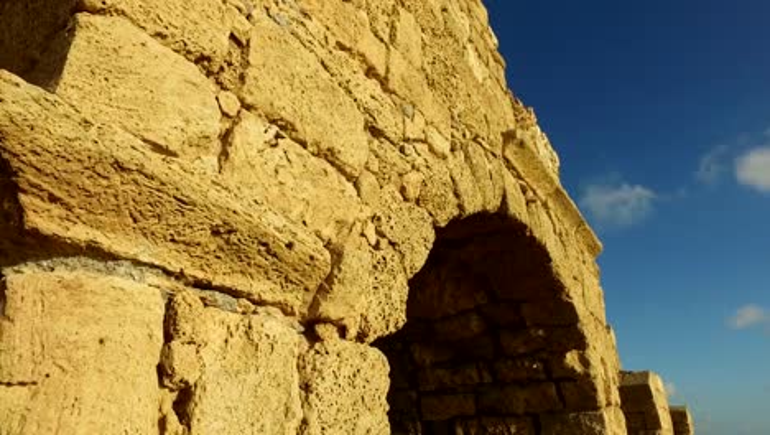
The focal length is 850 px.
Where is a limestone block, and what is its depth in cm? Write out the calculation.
Position in the image: (135, 86)
Edge pixels: (56, 38), (218, 135)
Span in the image = sqrt((218 - 56)**2 + (135 - 38)**2) = 189 px
Actual span ~ 48.0 cm
Distance = focal length * actual span / span in the image = 850 * 48.0 / 189 = 215.9 cm
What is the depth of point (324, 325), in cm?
268.2
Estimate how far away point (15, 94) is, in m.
1.873
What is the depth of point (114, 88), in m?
2.120
